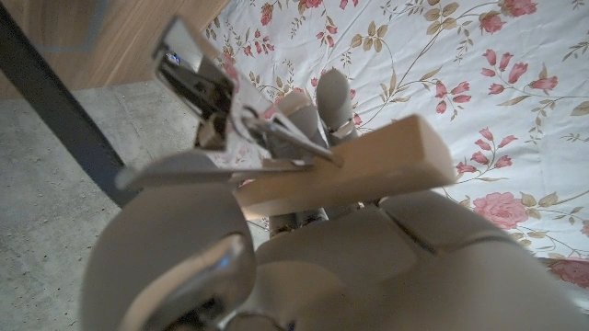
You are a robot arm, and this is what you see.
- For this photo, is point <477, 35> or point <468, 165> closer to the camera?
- Point <477, 35>
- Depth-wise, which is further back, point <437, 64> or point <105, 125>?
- Point <105, 125>
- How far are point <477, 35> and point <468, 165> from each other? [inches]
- About 8.5 inches
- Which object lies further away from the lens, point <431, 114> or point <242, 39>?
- Point <242, 39>
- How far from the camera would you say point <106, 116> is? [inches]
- About 25.1 inches
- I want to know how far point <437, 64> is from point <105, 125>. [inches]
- About 34.7 inches
